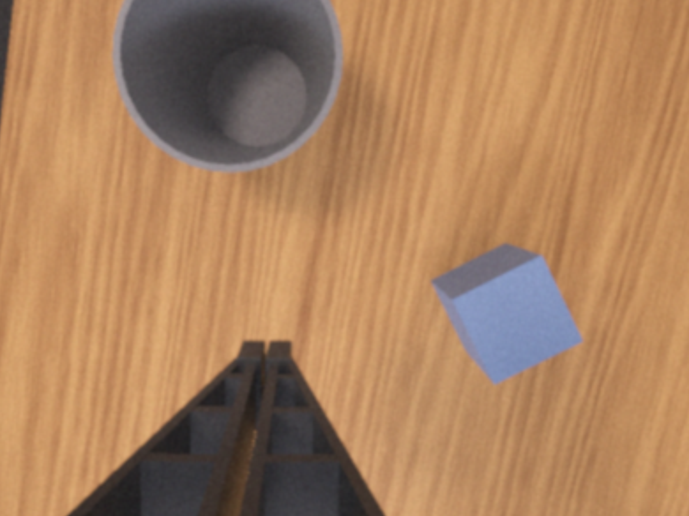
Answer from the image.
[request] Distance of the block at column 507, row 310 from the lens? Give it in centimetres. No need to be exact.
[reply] 27 cm.
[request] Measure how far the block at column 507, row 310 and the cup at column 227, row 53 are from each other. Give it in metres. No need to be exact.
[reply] 0.21 m.
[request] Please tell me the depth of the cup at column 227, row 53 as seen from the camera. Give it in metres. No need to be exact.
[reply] 0.28 m.
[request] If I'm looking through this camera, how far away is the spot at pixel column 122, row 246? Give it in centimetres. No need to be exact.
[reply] 30 cm.
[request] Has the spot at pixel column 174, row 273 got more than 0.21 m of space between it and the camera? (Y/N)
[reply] Y.
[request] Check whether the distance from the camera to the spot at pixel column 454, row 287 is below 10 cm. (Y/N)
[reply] N.
